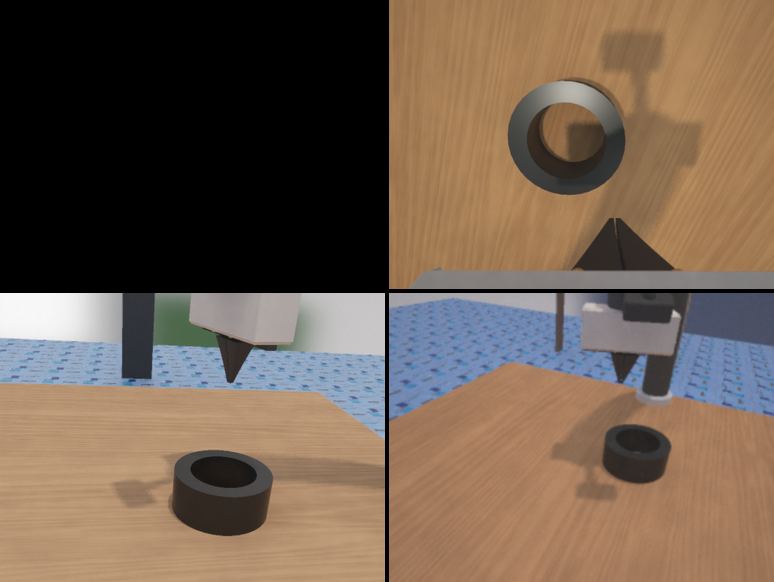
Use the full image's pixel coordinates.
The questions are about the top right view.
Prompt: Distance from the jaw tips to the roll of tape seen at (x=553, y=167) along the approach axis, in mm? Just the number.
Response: 111

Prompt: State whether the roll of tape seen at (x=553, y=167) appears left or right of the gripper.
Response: left

